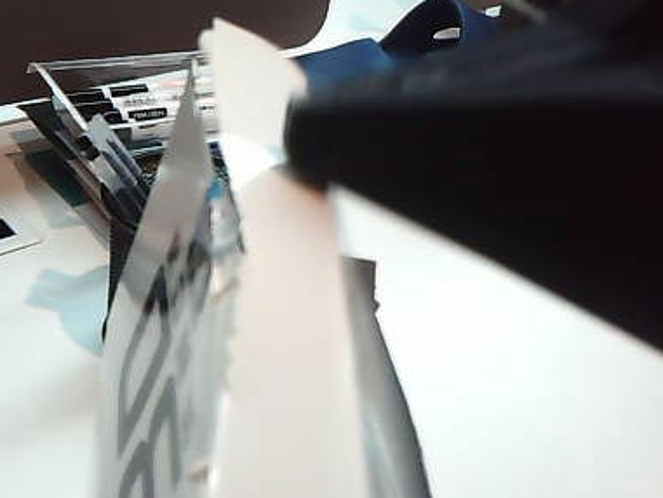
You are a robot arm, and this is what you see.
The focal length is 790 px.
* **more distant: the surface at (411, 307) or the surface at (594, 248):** surface at (411, 307)
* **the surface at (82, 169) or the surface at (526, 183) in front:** surface at (526, 183)
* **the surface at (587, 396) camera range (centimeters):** 49
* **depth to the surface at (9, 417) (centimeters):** 39
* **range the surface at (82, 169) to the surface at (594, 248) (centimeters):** 45
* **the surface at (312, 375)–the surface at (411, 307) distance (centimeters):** 43
